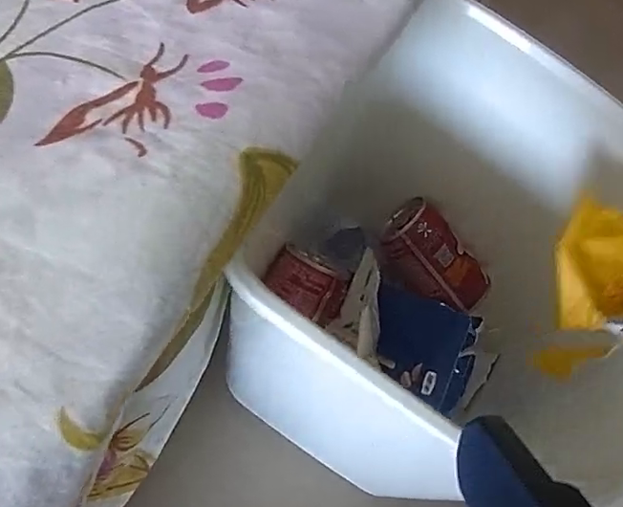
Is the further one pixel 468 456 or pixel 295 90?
pixel 295 90

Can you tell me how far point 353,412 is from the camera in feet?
0.86

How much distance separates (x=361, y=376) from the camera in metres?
0.20

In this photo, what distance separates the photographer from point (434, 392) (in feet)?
1.03

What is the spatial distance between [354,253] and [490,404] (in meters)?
0.16

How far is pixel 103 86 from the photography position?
0.17 meters

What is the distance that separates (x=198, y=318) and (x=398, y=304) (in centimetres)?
20.8

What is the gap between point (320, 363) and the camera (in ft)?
0.72

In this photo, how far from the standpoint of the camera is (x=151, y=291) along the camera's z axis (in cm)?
14.8

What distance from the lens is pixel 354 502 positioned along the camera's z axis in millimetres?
433

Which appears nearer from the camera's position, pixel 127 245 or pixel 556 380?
pixel 127 245

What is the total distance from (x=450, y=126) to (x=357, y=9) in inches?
7.27

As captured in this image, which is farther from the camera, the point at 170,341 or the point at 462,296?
the point at 462,296

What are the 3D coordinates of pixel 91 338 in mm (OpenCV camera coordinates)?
(-55, 21, 139)

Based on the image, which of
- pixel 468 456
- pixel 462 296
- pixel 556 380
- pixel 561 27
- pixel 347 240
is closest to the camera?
pixel 468 456

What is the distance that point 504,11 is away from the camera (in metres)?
0.73

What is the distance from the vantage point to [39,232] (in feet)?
0.49

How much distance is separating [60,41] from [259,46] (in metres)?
0.07

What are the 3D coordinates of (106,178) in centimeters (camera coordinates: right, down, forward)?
(-5.8, -2.2, 15.9)

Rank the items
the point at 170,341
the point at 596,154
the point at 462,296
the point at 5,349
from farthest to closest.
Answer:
1. the point at 462,296
2. the point at 596,154
3. the point at 170,341
4. the point at 5,349

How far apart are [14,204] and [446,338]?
9.63 inches

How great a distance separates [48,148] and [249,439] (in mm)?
327

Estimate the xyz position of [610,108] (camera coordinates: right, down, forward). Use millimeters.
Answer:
(175, -81, 301)
